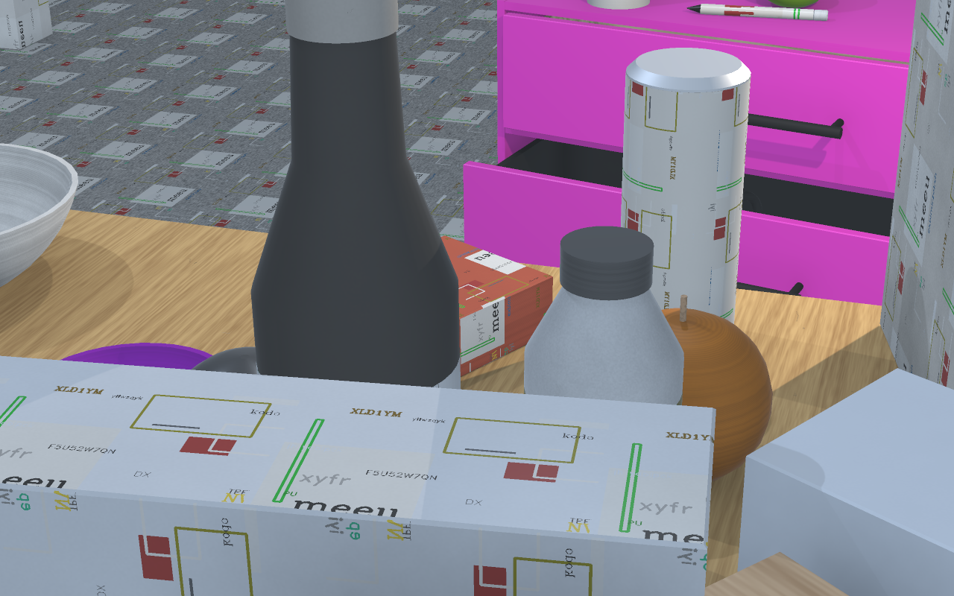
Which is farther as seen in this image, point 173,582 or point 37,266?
point 37,266

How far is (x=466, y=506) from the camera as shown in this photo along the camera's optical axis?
311 millimetres

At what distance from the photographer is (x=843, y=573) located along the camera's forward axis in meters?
0.48

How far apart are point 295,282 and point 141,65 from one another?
11.464 feet

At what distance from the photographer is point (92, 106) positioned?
3.50 meters

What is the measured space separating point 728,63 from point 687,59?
0.02 meters

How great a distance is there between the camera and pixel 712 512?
0.59 metres

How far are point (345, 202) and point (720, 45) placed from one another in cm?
113.4

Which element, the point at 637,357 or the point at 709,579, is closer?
the point at 637,357

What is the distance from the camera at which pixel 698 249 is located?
2.194ft

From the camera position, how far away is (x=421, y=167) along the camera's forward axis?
3118 mm

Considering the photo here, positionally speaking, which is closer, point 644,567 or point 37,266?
point 644,567

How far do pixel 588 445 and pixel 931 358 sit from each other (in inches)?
13.37

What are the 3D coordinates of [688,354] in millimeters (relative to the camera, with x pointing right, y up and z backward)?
(78, -21, -573)

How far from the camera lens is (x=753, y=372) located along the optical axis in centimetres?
58.0

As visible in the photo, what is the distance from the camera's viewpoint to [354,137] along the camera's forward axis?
41.3 cm

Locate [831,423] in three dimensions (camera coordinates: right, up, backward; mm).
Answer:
(118, -42, -514)
